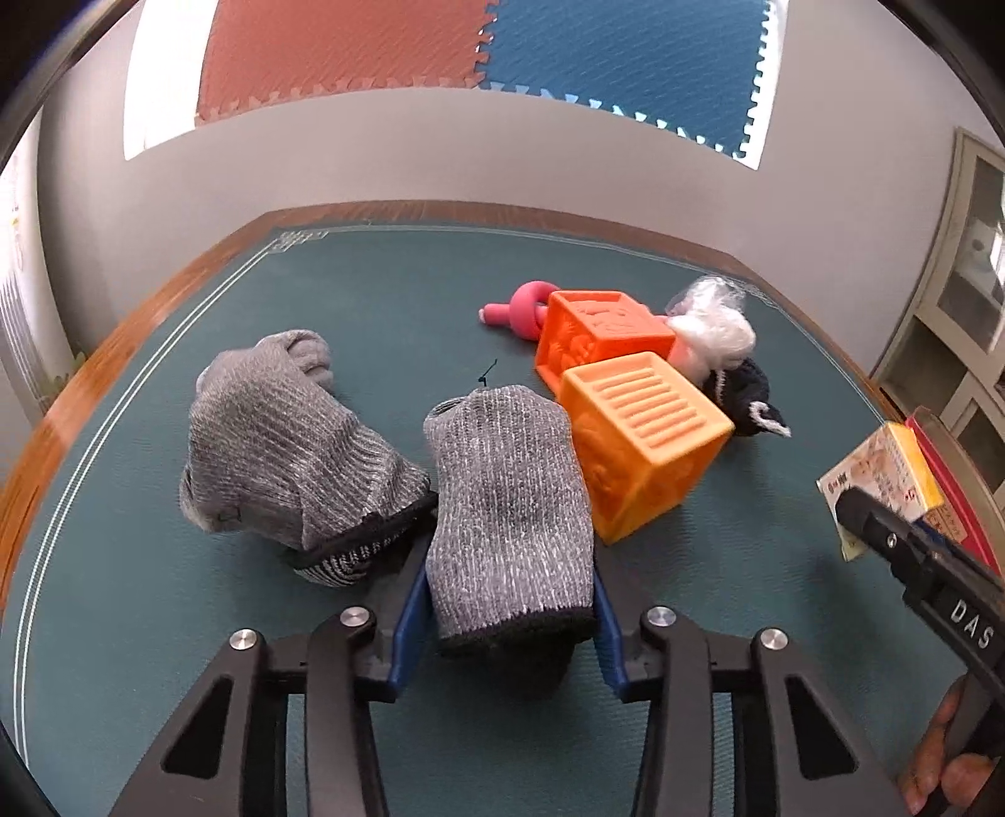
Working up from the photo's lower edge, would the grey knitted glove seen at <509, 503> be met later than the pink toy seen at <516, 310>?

no

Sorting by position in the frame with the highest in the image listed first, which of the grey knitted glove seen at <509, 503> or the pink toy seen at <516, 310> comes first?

the pink toy

